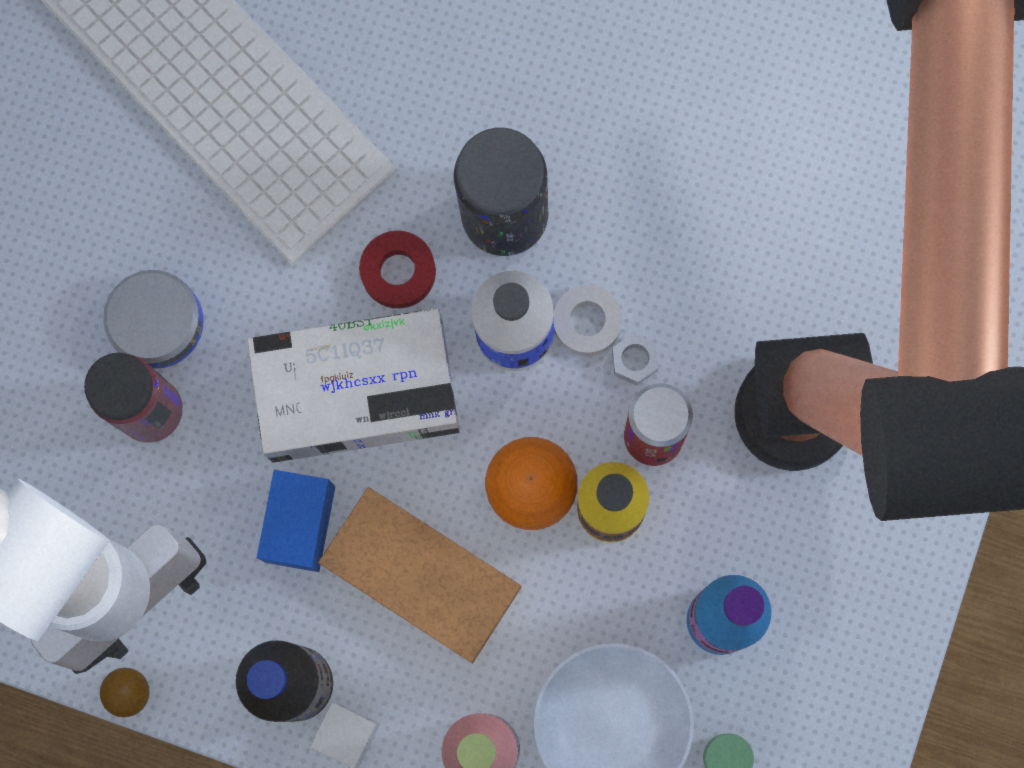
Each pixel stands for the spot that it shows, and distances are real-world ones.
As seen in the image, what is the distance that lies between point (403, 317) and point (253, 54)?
0.973ft

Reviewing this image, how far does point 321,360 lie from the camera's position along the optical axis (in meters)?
1.719

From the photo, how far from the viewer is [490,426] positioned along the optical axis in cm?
176.8

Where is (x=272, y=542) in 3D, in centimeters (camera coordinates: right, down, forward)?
(-20.6, 13.6, 170.0)

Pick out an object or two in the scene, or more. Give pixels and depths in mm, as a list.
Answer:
- nut [638,344]: 1759 mm
- bottle [729,615]: 1506 mm

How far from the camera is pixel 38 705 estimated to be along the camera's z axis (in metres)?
2.492

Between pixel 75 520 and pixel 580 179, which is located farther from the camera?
pixel 580 179

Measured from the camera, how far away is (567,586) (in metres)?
1.743

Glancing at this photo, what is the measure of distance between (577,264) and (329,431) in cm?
27.6

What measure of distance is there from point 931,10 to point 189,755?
1.604 metres

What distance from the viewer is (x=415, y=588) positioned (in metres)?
1.713

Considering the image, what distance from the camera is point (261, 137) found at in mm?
1801

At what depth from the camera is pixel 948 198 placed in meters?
1.125

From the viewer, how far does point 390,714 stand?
1.728 meters

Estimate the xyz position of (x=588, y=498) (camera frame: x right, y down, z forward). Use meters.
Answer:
(0.064, 0.095, 1.648)

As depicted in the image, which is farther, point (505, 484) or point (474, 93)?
point (474, 93)

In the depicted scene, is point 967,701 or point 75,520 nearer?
point 75,520

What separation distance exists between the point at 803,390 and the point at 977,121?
0.362 meters
